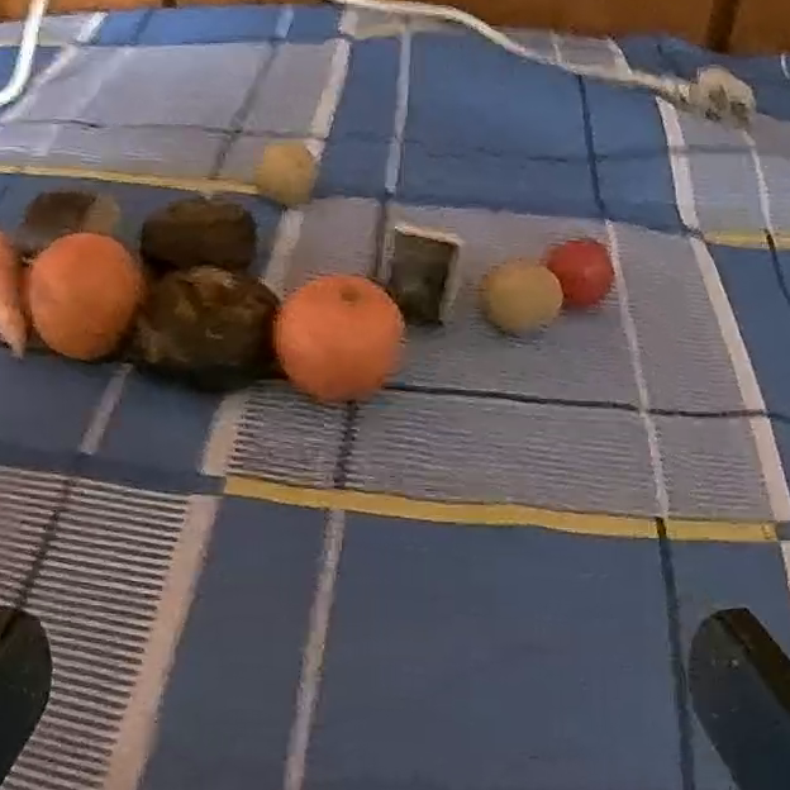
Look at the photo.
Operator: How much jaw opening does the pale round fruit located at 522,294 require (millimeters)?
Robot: Maybe 27 mm.
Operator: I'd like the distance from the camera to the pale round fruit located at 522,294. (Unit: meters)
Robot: Around 0.256 m.
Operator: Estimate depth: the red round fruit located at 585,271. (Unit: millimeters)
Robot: That's 267 mm.
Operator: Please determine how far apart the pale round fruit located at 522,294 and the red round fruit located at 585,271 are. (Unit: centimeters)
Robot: Looks like 3.0 cm.
